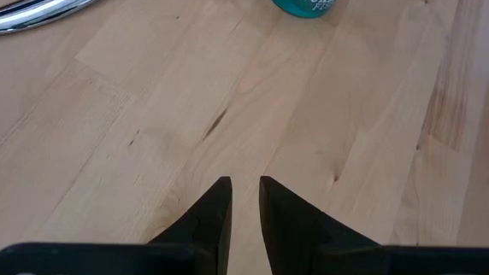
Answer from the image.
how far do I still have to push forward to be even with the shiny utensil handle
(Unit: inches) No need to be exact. 4
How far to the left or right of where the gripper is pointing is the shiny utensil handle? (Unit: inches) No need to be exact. 5 left
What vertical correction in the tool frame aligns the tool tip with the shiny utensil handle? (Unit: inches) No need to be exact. 3 up
